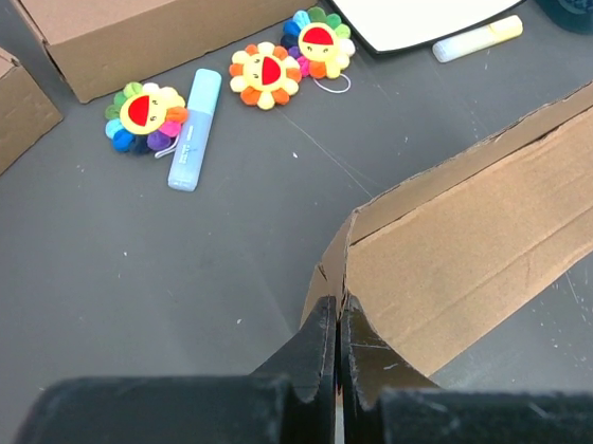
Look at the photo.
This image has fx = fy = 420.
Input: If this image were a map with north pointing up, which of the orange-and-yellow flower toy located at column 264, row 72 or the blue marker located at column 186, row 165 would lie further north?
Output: The orange-and-yellow flower toy
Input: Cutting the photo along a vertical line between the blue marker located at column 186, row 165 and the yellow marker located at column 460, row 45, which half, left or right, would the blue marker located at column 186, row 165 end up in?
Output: Left
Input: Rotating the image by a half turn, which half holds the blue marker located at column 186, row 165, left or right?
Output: Right
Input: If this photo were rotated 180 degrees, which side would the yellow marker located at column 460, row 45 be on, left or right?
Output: Left
